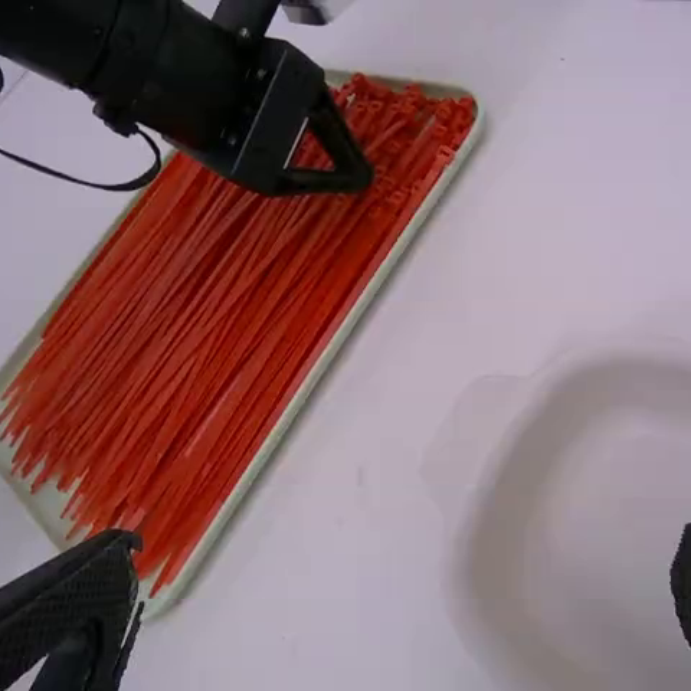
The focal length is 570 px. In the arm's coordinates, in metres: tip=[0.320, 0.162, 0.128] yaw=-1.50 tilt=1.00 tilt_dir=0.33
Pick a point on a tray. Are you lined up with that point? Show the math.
Tray: pixel (238, 494)
Where the gripper would land if lowered straight down: (560, 616)
Offset right in the image ≈ -0.159 m
Offset up in the image ≈ 0.062 m
Image right, in the arm's axes = (cos(yaw), sin(yaw)) = (cos(-1.50), sin(-1.50)) = (0.071, -0.997)
Image up, in the arm's axes = (-sin(yaw), cos(yaw)) = (0.997, 0.071)
Move = offset right * image right + offset up * image up = -0.159 * (0.071, -0.997) + 0.062 * (0.997, 0.071) = (0.051, 0.163) m
New position = tip + move = (0.320, 0.162) + (0.051, 0.163) = (0.371, 0.325) m
Length of the move = sqrt(0.051^2 + 0.163^2) = 0.171 m
Lined up (within 0.02 m)? 0.171 >= 0.02, so no
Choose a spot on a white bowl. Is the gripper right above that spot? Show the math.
White bowl: pixel (662, 475)
Where the gripper would land if lowered straight down: (560, 616)
Offset right in the image ≈ 0.049 m
Offset up in the image ≈ 0.052 m
Image right, in the arm's axes = (cos(yaw), sin(yaw)) = (cos(-1.50), sin(-1.50)) = (0.071, -0.997)
Image up, in the arm's axes = (-sin(yaw), cos(yaw)) = (0.997, 0.071)
Move = offset right * image right + offset up * image up = 0.049 * (0.071, -0.997) + 0.052 * (0.997, 0.071) = (0.055, -0.045) m
New position = tip + move = (0.320, 0.162) + (0.055, -0.045) = (0.375, 0.117) m
Length of the move = sqrt(0.055^2 + (-0.045)^2) = 0.071 m
Lined up (within 0.02 m)? 0.071 >= 0.02, so no
